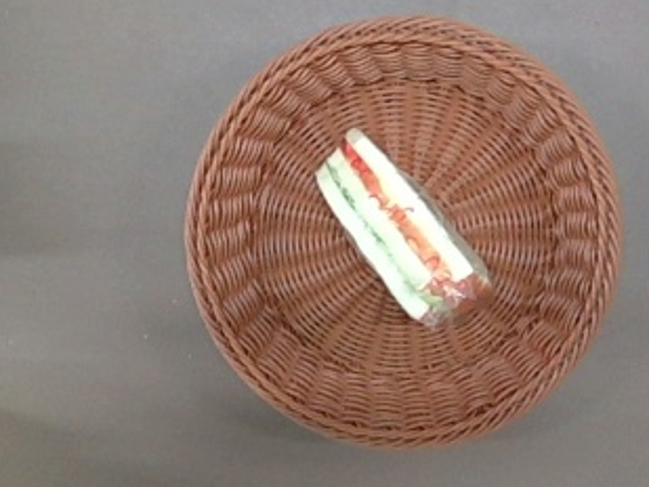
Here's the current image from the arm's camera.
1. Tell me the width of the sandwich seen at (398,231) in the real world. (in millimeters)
approx. 53 millimeters
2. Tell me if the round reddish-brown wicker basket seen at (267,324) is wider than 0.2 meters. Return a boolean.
true
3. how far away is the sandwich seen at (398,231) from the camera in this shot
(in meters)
approx. 0.504 meters
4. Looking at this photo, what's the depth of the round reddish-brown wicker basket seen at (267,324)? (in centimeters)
approx. 59.6 centimeters
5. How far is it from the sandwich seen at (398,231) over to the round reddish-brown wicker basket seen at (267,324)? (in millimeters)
approx. 146 millimeters
